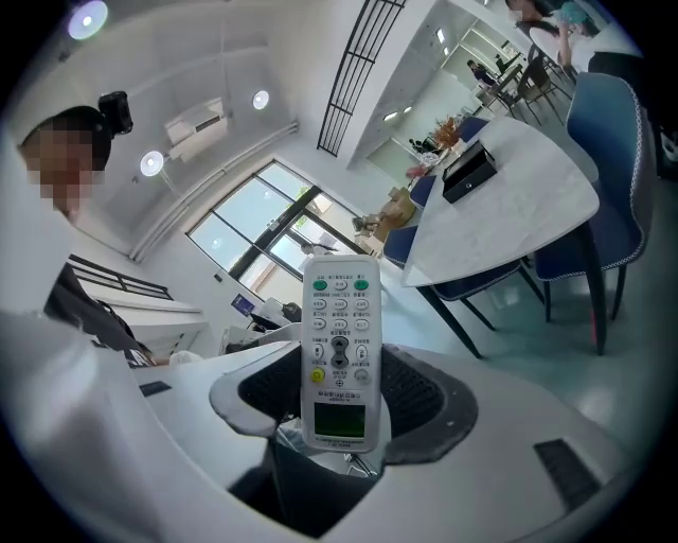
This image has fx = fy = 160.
distance from camera to the white oblong plastic remote control at 339,355? -> 0.3 feet
Looking at this photo, what's the depth of the spot at pixel 451,140? -> 2.4 feet
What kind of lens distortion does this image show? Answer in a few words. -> Strong fisheye distortion, with dark corners
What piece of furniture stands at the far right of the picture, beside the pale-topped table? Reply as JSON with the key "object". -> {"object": "blue chair"}
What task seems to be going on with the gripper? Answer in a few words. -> Gripping a remote control
